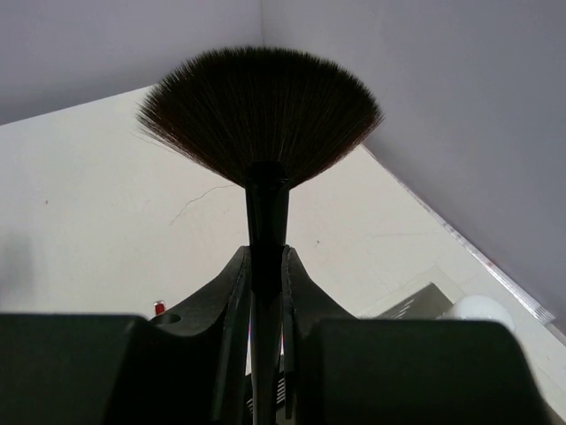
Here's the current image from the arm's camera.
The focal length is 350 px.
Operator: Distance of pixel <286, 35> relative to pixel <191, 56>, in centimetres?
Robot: I get 22.0 cm.
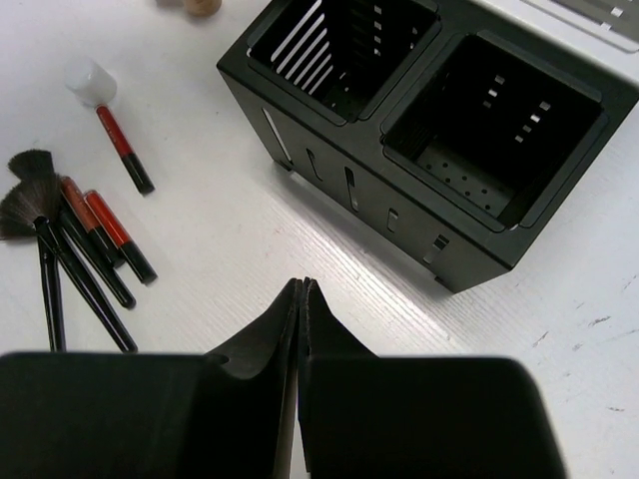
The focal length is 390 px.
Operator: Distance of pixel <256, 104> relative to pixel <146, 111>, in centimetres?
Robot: I get 19.8 cm.
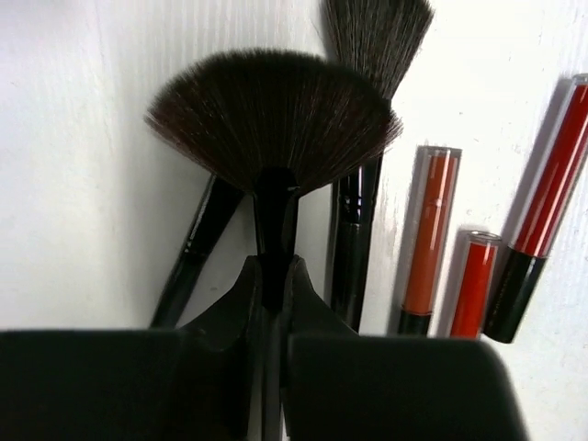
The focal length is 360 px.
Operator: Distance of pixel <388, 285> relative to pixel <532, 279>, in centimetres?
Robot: I get 5.4 cm.
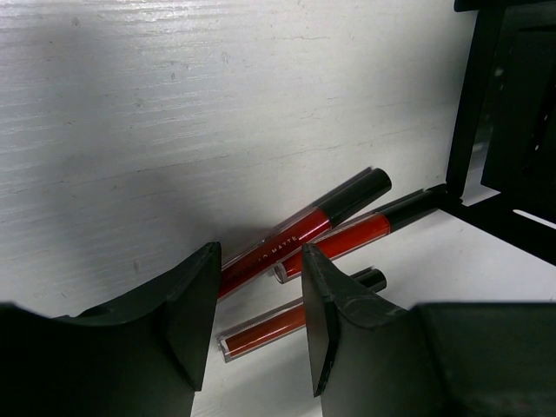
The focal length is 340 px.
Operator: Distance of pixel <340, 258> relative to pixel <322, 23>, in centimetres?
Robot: I get 11.8 cm.
